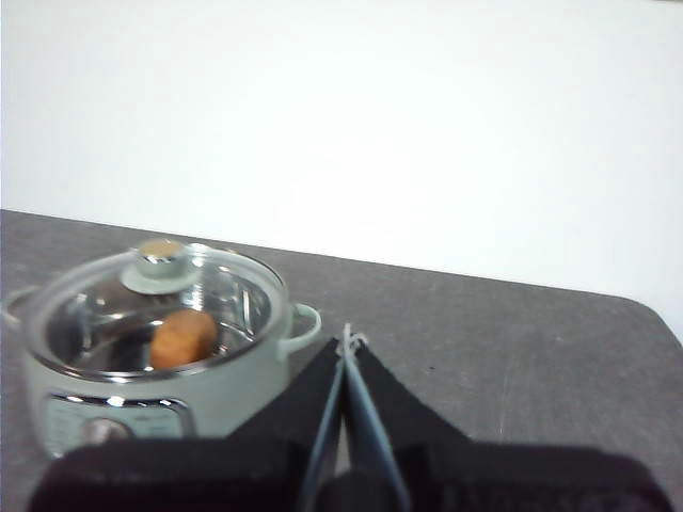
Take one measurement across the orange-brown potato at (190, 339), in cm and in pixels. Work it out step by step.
Real size ≈ 6.7 cm
Opposite edges: (151, 339), (217, 339)
Size in pixels = 217 − 151 = 66 px
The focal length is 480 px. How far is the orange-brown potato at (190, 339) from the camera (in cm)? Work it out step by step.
Depth = focal length × real size ÷ size in pixels = 480 × 6.7 ÷ 66 = 48.7 cm
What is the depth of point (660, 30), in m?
0.648
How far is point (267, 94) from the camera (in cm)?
77.8
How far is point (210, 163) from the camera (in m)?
0.848
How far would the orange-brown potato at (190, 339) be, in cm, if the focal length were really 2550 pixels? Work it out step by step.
Depth = focal length × real size ÷ size in pixels = 2550 × 6.7 ÷ 66 = 258.9 cm
